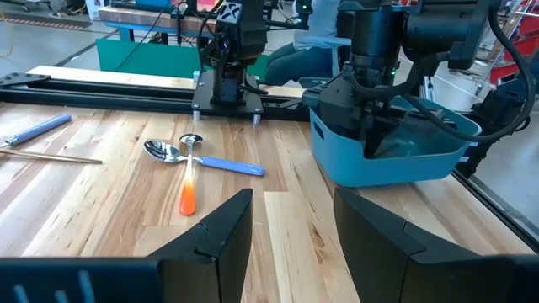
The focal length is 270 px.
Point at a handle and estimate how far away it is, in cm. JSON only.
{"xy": [253, 169], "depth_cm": 37.2}
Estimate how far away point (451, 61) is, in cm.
27.2
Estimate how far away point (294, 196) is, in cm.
34.9
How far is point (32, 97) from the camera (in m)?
0.446
